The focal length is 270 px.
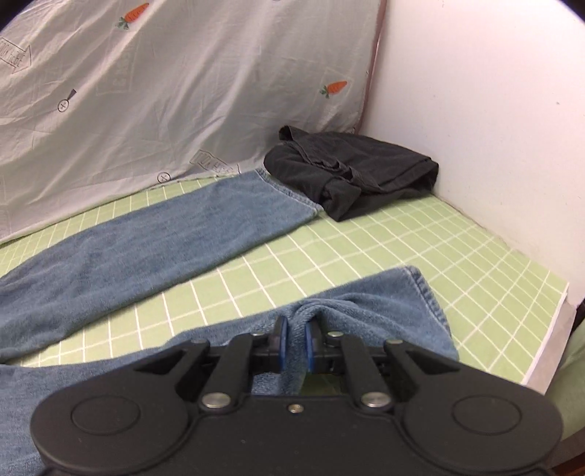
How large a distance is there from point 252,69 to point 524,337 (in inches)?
25.74

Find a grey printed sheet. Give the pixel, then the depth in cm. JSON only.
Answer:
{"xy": [165, 91], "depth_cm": 43.3}

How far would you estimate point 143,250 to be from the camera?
0.351 m

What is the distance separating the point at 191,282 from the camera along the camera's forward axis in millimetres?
317

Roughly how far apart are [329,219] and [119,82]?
0.504m

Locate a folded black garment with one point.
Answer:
[358,171]

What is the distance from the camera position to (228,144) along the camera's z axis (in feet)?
1.821

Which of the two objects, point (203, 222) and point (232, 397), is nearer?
point (232, 397)

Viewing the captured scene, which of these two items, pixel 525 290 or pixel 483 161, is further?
pixel 483 161

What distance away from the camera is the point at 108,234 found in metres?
0.374

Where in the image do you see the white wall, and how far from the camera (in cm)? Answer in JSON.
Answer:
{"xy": [494, 127], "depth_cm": 37.1}

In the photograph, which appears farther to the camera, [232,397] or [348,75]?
[348,75]

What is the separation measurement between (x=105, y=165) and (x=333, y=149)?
0.512 metres

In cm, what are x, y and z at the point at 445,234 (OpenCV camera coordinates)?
(26.0, -3.2, 43.0)

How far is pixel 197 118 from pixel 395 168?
427 mm

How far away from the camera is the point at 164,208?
0.446 m

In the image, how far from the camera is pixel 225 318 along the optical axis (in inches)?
10.99

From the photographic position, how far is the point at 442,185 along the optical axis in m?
0.528

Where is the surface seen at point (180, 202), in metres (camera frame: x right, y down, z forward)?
(-0.217, -0.094, 0.464)

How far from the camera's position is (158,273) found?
0.314 m
